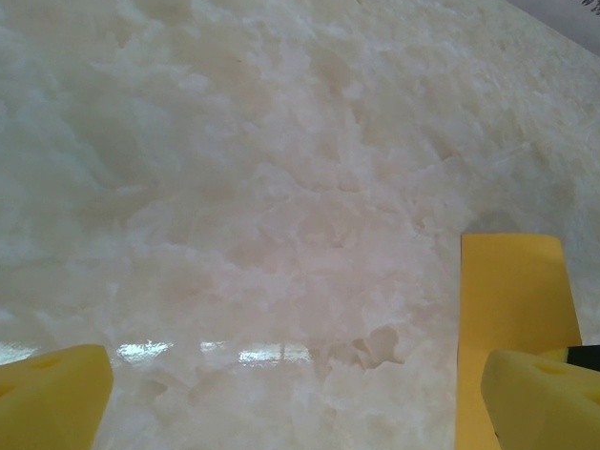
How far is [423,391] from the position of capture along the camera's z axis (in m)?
0.274

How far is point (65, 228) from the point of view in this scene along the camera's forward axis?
0.192m

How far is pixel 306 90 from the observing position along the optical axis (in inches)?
11.47

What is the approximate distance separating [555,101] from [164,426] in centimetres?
56.9

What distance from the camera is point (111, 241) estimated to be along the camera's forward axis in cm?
20.1

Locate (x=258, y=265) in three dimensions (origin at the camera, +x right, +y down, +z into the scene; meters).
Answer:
(-0.027, 0.026, 0.238)

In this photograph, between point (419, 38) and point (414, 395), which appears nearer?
point (414, 395)

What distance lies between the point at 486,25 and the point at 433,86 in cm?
16.3

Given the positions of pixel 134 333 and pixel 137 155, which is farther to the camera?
pixel 137 155

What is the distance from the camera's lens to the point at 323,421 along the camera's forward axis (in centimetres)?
23.4

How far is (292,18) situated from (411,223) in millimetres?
193

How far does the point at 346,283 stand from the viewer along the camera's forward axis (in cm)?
26.6

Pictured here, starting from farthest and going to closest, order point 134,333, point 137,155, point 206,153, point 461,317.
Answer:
point 461,317
point 206,153
point 137,155
point 134,333

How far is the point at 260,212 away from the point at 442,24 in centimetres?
32.0

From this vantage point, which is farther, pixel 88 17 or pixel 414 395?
pixel 414 395

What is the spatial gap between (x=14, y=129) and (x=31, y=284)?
0.268 feet

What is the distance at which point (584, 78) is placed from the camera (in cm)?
55.3

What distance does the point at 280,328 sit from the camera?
9.29 inches

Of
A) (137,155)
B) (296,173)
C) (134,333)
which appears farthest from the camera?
(296,173)

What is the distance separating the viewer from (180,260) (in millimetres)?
216

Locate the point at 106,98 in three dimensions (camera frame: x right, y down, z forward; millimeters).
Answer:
(-114, -74, 217)

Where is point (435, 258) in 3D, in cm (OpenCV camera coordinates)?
(11.2, 2.8, 31.2)

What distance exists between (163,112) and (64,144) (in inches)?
2.35
